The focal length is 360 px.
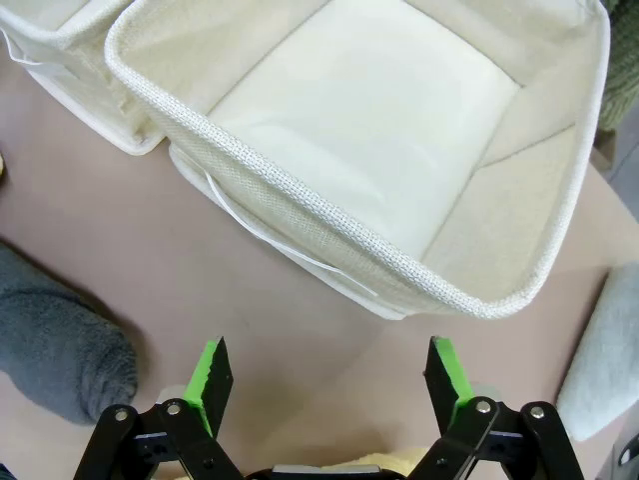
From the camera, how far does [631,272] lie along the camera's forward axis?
0.835 feet

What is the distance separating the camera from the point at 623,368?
0.21 metres

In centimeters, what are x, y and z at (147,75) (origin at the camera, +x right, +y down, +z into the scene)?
(-9.2, -9.1, 16.1)

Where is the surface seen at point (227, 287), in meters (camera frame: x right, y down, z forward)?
(-0.065, 0.027, 0.245)

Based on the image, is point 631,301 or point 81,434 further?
point 631,301

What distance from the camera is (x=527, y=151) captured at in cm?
20.3

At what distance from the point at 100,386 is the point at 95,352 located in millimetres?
19

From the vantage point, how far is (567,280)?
0.28 m

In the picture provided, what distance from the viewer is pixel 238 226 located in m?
0.25

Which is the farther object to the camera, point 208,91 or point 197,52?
point 208,91

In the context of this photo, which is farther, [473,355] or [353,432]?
[473,355]

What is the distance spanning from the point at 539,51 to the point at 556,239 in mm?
229

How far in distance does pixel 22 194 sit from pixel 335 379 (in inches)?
11.81

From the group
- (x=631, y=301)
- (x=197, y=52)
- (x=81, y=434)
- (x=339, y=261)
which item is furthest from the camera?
(x=631, y=301)

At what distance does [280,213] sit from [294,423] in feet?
0.53

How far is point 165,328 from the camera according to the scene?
0.23 metres

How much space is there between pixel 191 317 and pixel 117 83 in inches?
6.29

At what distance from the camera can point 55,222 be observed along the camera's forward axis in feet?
0.77

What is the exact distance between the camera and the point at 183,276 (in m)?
0.24

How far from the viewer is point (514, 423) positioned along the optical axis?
0.292ft

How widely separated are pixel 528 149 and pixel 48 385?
12.82 inches

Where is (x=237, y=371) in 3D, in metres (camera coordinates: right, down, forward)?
(-0.058, 0.085, 0.237)

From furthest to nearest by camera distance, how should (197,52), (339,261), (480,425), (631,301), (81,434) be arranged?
(631,301) > (81,434) > (197,52) > (339,261) > (480,425)
